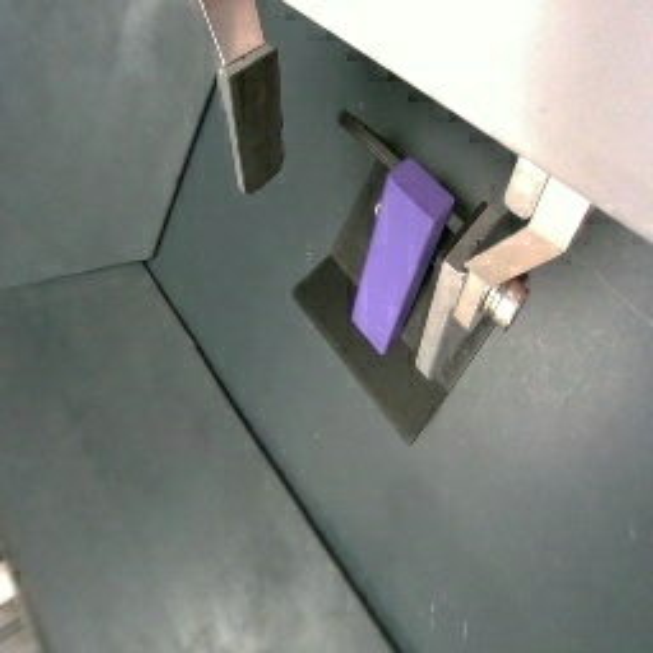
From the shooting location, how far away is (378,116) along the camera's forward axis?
294 mm

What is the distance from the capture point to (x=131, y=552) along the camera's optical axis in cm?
33.5

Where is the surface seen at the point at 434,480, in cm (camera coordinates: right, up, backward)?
(8.6, -8.6, -29.4)

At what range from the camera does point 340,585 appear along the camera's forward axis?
32.8 centimetres

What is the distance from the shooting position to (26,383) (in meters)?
0.386

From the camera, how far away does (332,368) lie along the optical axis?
1.086ft

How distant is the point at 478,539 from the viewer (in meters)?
0.281

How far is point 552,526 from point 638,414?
74 mm

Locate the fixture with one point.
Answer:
(440, 358)

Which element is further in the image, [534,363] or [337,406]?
[337,406]

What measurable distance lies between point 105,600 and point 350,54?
380 mm

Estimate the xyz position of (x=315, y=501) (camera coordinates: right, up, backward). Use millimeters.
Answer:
(-4, -116, -351)

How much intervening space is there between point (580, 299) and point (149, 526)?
13.87 inches

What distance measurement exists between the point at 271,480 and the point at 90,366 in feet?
0.669

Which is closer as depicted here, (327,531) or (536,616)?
(536,616)

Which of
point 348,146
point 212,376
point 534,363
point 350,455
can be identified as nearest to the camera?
point 534,363

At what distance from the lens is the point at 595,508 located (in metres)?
0.243

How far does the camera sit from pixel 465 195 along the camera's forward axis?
26.8cm
